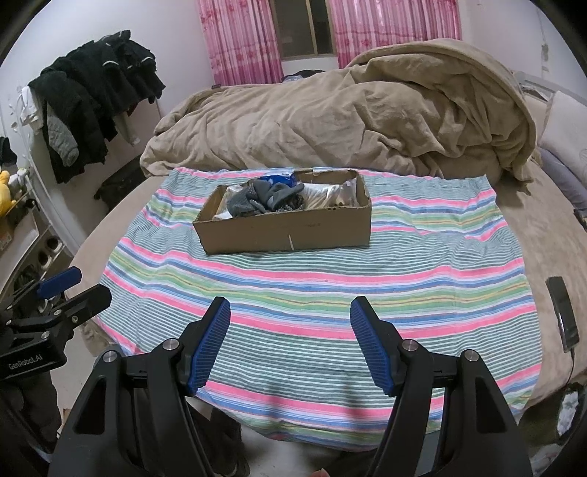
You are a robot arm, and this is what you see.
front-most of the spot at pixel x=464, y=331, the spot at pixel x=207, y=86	the spot at pixel x=464, y=331
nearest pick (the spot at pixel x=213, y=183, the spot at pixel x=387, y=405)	the spot at pixel x=387, y=405
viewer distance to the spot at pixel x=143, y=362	0.065 metres
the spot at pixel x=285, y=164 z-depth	0.519 metres
